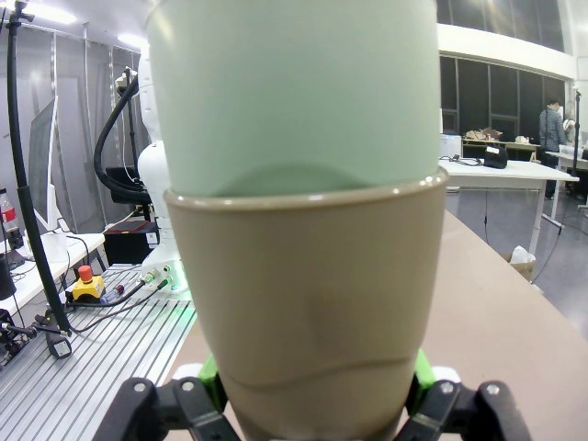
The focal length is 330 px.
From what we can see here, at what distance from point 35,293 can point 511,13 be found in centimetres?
757.3

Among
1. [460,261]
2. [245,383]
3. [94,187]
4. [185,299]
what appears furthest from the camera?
[94,187]

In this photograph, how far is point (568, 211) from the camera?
3638mm

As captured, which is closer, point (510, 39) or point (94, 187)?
point (94, 187)

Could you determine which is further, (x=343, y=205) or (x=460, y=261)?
(x=460, y=261)

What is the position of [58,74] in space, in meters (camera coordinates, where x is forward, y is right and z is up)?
(2.680, -2.628, 1.739)

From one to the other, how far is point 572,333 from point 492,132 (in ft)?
21.719

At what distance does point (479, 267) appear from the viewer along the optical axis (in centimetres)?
59.0

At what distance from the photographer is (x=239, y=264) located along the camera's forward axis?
0.207ft

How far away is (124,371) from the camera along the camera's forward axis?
0.555 meters

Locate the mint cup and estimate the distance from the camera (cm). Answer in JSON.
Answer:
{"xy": [289, 92], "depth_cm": 5.3}

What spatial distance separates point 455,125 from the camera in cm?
561.2

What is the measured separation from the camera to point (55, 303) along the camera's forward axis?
19.10 inches

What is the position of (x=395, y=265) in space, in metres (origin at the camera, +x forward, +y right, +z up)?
(0.065, 0.020, -0.007)

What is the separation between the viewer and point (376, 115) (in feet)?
0.183

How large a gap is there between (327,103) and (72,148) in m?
4.166

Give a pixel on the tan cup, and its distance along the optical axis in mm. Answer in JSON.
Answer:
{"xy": [308, 313], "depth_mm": 65}

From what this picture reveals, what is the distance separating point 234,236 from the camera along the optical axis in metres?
0.061

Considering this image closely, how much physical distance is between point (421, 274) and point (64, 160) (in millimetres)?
4048
